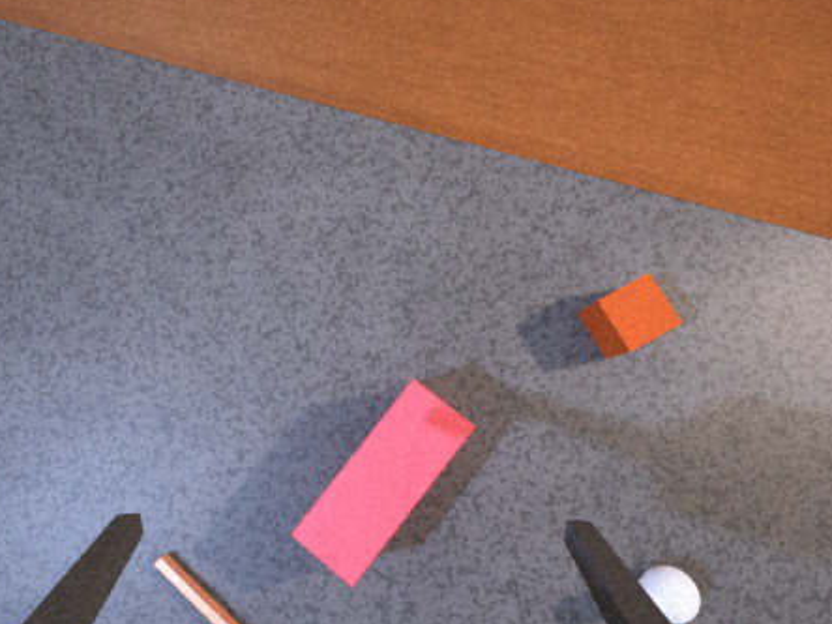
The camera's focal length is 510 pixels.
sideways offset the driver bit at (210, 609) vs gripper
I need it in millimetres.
left by 75 mm
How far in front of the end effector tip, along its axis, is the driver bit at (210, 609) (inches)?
~3.6 in
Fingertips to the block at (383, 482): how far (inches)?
~3.9 in
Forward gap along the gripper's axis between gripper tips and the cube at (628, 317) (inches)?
~5.1 in
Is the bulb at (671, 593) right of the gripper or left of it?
right
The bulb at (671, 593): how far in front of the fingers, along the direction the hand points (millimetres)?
~74 mm
